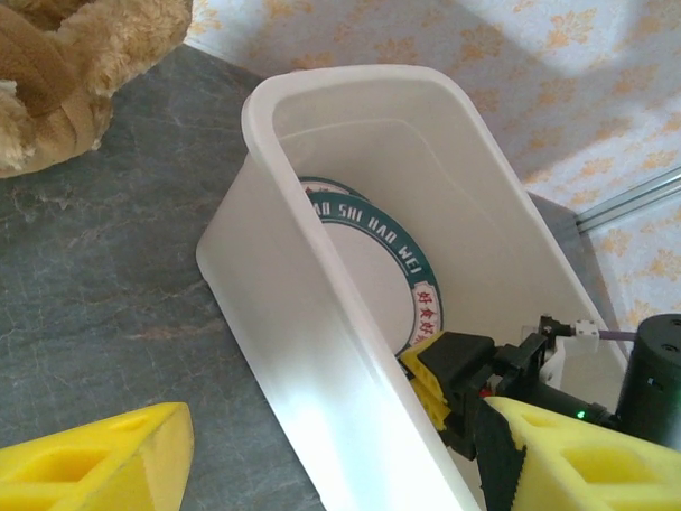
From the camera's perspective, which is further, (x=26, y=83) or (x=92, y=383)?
(x=92, y=383)

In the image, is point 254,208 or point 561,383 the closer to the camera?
point 254,208

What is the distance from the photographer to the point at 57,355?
0.290 m

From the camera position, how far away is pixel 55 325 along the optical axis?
29.6cm

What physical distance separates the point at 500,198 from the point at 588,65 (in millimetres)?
291

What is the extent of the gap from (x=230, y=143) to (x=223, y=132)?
1.4 cm

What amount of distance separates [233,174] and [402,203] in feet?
0.557

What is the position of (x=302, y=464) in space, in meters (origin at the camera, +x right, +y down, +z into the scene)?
(-0.030, 0.169, 0.353)

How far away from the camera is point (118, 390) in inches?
11.93

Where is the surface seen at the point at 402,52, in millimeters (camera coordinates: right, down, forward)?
(70, -228, 496)

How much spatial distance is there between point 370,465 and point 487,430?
20.8 centimetres

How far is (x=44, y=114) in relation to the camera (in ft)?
0.876

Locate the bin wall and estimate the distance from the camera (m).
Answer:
(313, 326), 0.262 m

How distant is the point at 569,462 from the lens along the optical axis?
69 millimetres

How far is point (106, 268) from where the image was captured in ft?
1.083

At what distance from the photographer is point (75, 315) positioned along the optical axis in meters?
0.305

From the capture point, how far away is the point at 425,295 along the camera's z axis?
43.2 cm

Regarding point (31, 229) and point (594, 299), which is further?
point (594, 299)
